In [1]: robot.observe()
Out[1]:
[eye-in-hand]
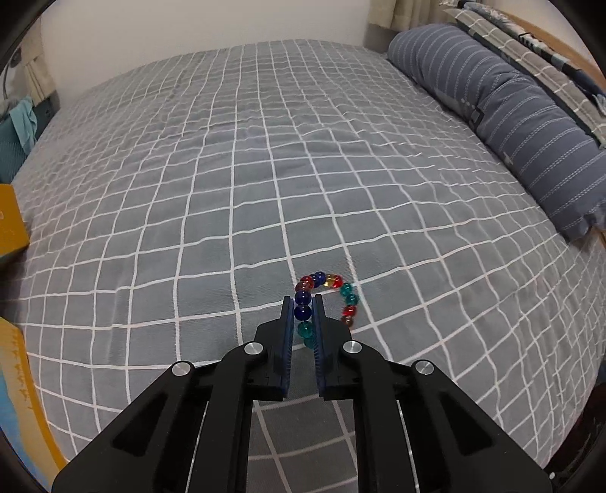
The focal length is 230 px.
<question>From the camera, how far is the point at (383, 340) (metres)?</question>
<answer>0.158m</answer>
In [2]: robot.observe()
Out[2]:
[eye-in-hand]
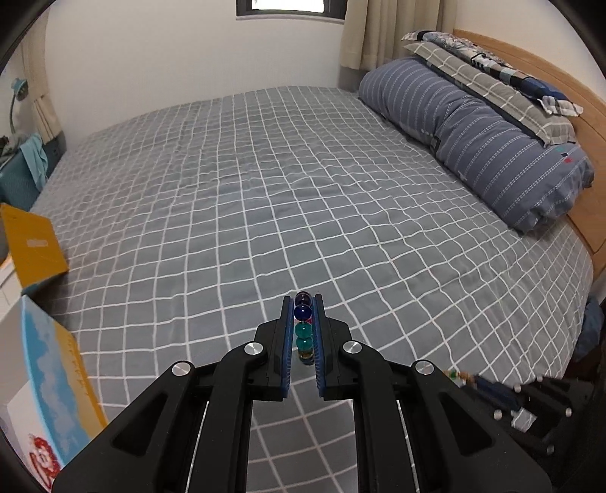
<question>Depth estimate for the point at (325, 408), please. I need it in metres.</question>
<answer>0.198m</answer>
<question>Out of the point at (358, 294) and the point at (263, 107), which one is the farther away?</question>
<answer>The point at (263, 107)</answer>
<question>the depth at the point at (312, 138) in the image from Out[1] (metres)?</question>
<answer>0.321m</answer>
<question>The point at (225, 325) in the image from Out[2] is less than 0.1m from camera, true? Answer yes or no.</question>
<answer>No</answer>
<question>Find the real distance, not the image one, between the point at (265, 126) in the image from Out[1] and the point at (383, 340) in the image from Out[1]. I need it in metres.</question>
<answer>0.344m</answer>
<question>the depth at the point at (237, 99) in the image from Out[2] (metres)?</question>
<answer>0.799m</answer>
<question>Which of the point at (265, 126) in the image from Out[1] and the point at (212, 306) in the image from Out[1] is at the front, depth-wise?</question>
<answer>The point at (212, 306) in the image from Out[1]</answer>
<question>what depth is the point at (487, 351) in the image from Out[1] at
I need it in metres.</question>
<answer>0.149m</answer>
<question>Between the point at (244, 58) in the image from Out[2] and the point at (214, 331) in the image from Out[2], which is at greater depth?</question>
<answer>The point at (244, 58) in the image from Out[2]</answer>
